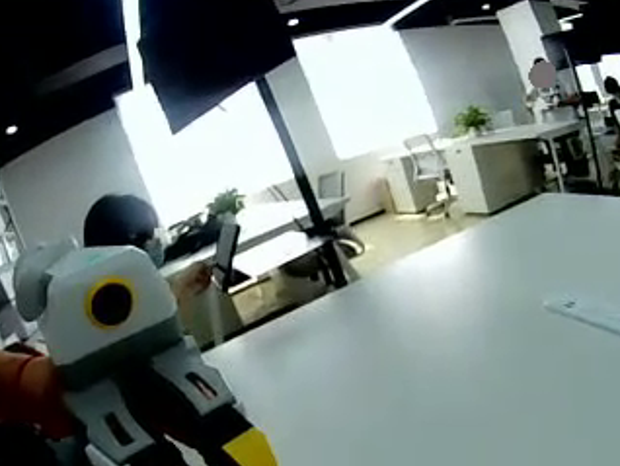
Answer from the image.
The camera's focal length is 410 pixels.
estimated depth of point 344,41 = 4.83 m.
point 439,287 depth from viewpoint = 0.74 m.
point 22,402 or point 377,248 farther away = Point 377,248.
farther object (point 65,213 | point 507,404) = Point 65,213.
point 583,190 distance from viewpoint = 3.66 m.
